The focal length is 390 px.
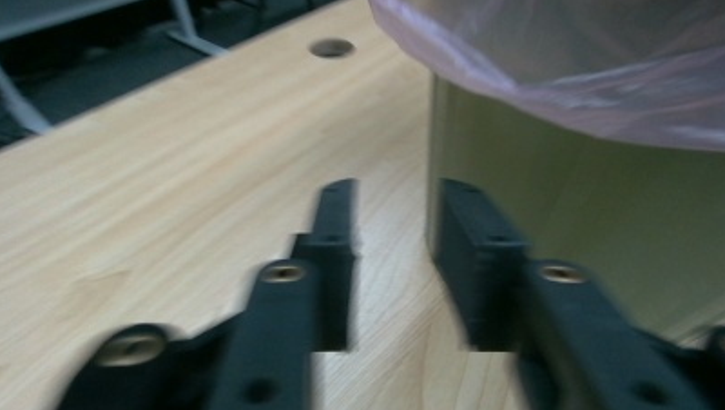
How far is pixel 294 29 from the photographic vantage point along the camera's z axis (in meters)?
0.467

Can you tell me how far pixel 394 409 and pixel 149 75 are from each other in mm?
1841

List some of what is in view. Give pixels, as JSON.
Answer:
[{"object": "bin wall", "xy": [597, 216]}, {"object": "bag hem", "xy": [573, 104]}]

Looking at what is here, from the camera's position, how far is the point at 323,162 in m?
0.296

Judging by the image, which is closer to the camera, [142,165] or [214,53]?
[142,165]

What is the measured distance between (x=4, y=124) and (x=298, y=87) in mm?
1572

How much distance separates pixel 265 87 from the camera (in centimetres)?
37.3

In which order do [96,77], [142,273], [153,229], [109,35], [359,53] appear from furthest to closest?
[109,35] > [96,77] > [359,53] > [153,229] > [142,273]

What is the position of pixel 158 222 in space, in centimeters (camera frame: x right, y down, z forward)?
(-13.2, 1.1, 25.4)

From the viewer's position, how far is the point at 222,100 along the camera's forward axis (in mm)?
357

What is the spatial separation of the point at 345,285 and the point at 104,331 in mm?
182

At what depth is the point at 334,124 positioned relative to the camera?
33.1cm

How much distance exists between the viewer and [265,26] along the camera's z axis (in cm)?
196.2

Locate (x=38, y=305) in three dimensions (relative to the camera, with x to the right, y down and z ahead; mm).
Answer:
(-175, 55, 211)

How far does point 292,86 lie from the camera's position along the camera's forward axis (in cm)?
37.5

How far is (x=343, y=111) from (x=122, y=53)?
1893mm

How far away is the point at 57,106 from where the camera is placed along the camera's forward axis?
58.31 inches

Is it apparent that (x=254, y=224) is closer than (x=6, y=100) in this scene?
Yes
